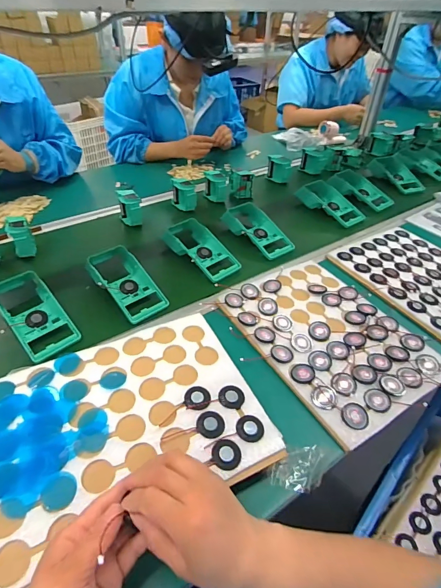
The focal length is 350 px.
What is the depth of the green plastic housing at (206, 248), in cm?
75.9
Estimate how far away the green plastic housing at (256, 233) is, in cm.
82.4
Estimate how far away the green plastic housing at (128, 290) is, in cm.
65.3
